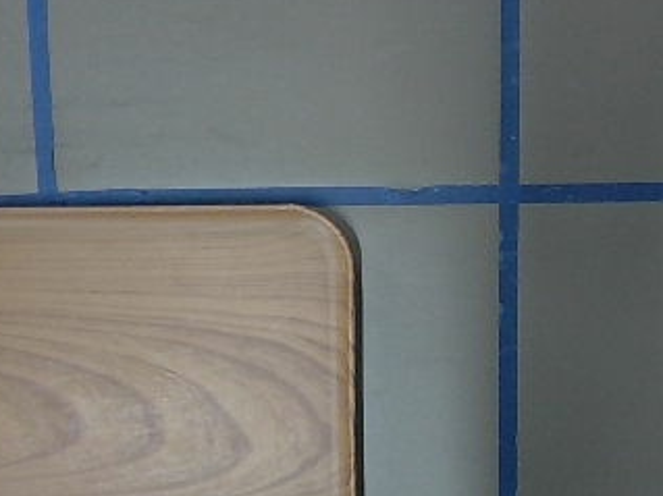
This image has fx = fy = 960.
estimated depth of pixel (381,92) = 504 millimeters.
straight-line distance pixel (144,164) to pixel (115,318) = 84 millimeters.
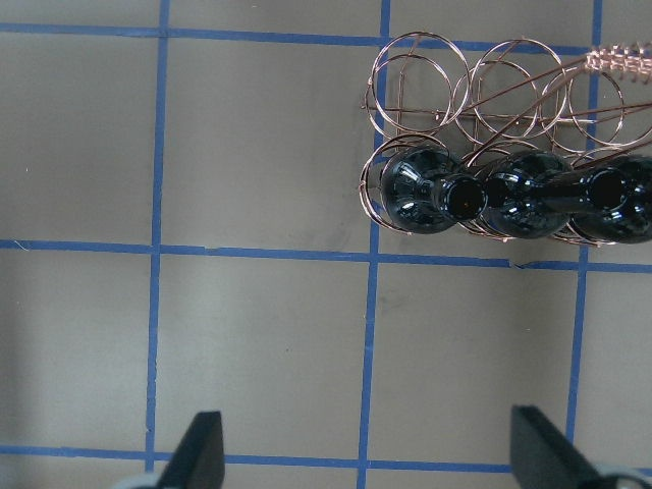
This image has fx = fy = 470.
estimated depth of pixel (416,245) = 533 millimeters.
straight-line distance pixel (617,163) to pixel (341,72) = 288 millimeters.
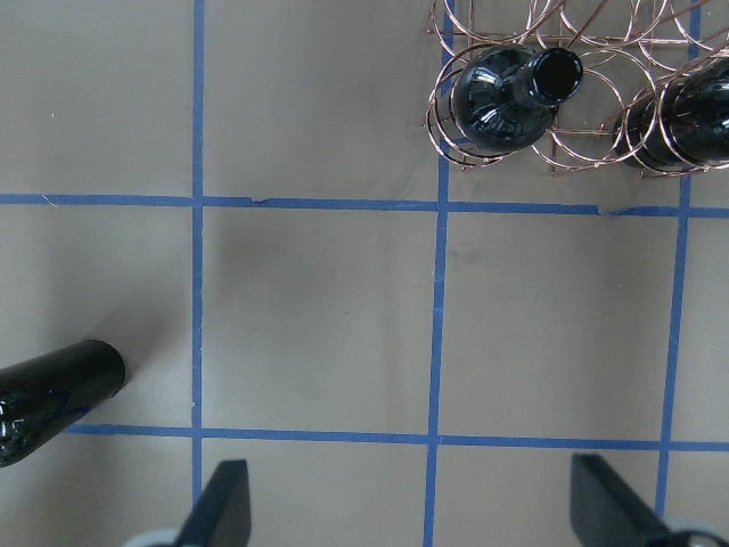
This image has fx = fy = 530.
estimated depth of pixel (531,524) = 552 millimeters.
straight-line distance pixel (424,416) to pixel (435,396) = 24 millimeters.
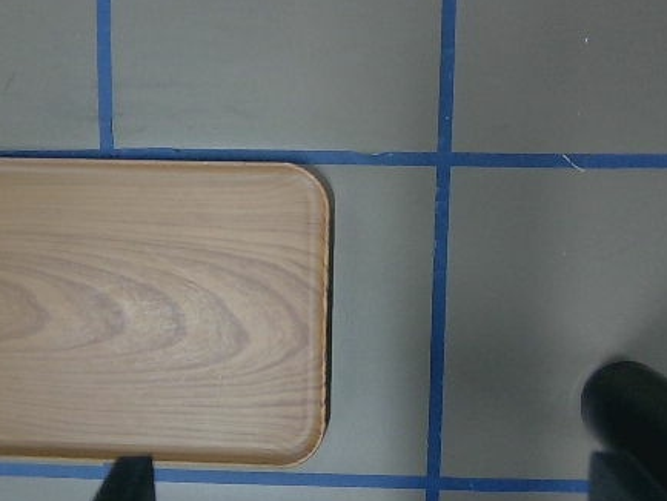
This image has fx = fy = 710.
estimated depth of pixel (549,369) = 532 millimeters.
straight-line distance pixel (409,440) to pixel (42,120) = 358 millimeters.
